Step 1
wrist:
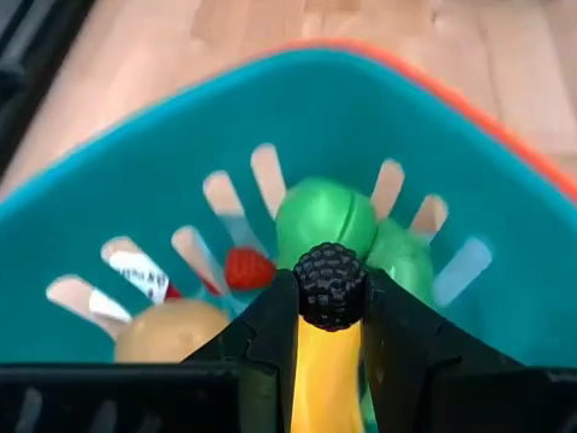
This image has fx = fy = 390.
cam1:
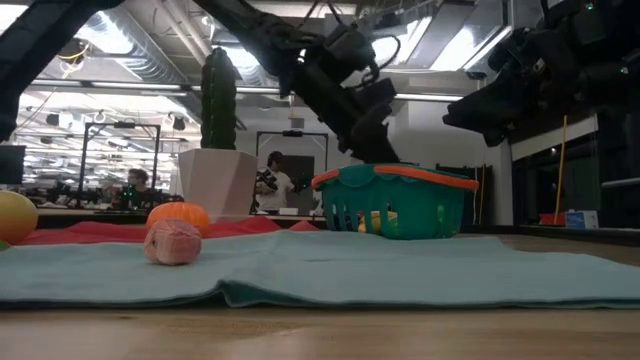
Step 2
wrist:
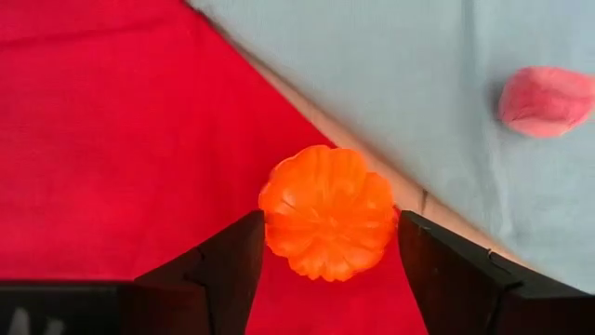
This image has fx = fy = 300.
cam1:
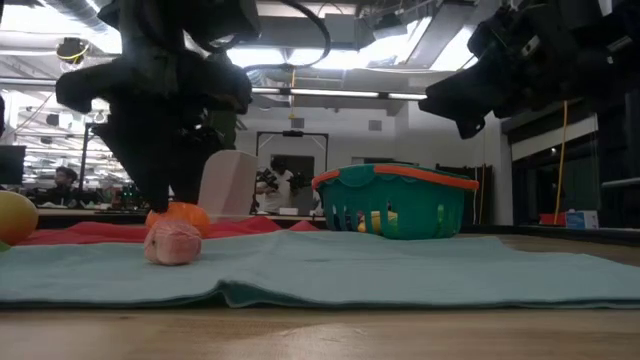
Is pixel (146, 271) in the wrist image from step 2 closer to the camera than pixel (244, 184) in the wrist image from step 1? Yes.
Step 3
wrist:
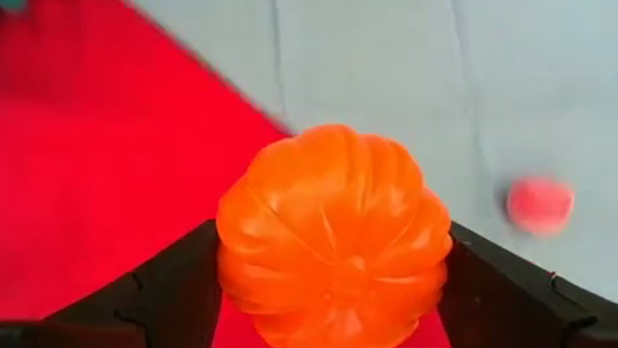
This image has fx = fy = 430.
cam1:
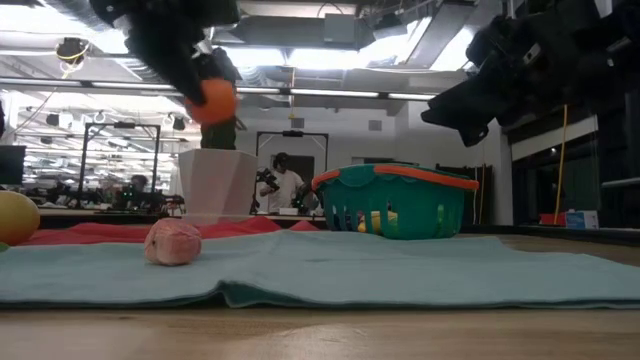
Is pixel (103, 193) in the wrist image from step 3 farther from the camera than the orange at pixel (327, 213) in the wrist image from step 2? Yes.
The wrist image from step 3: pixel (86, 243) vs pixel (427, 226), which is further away Pixel (86, 243).
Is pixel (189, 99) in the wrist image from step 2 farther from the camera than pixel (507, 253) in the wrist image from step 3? Yes.
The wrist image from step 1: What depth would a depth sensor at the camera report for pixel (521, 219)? 5.4 inches.
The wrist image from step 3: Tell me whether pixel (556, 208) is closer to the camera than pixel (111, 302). No.
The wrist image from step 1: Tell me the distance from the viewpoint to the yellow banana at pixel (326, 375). 6.1 inches.
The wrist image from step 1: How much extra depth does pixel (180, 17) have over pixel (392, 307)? 10.0 inches.
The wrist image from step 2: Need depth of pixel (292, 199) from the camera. 4.0 inches.
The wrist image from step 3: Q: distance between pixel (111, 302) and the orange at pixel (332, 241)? 1.6 inches.
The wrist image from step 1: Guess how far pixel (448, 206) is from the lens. 6.6 inches.
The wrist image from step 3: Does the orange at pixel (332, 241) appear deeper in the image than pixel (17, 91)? No.
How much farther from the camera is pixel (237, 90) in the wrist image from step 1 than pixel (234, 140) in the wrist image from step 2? 1.3 inches.
